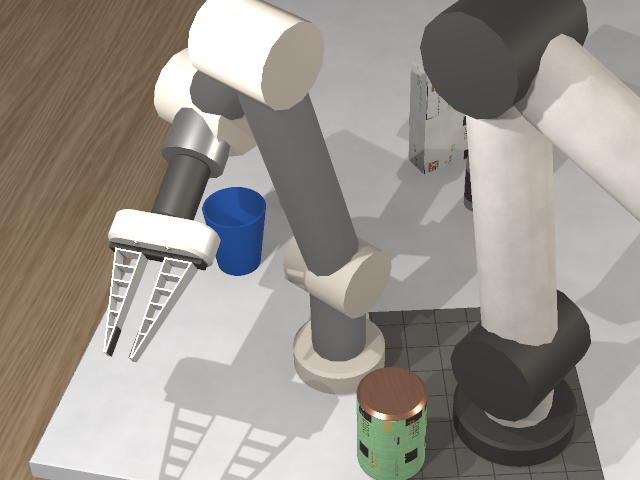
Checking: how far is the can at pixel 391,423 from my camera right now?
I'd say 1.28 m.
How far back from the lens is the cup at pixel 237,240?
It's roughly 1.55 m from the lens.
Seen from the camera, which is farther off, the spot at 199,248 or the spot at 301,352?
The more distant is the spot at 301,352.
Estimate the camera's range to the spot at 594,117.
1.07 m from the camera.
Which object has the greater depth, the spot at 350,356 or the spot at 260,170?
The more distant is the spot at 260,170.
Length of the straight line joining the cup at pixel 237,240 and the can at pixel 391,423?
Straight line: 0.37 m.
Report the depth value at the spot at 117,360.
I'd say 1.49 m.
